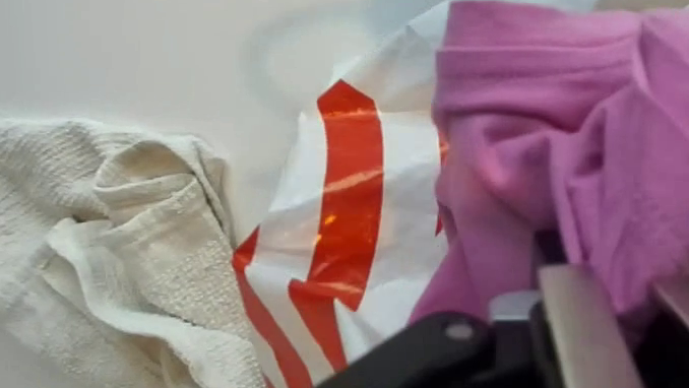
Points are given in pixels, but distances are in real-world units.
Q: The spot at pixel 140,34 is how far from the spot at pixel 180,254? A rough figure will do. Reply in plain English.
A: The estimated distance from the spot at pixel 140,34 to the spot at pixel 180,254 is 14 centimeters.
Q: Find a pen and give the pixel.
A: There isn't a pen in this view.
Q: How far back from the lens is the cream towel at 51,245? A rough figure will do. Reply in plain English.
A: Along the camera's viewing axis, the cream towel at 51,245 is 50 centimeters out.
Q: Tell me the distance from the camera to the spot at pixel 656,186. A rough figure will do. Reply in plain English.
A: The depth of the spot at pixel 656,186 is 13 centimeters.
